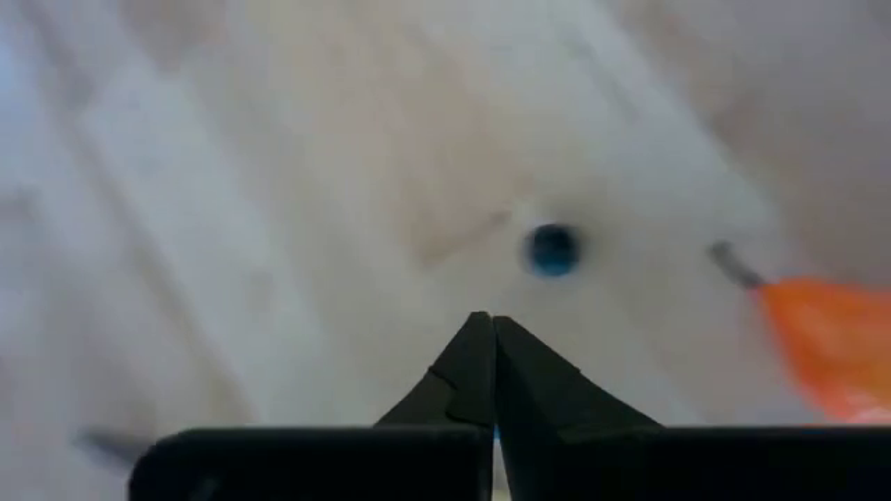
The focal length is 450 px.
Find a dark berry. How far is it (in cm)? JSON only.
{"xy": [553, 249], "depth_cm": 12.7}
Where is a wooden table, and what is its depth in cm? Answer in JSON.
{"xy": [279, 209], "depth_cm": 16.0}
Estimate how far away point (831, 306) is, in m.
0.10
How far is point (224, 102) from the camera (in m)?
0.17
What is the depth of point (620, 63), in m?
0.13
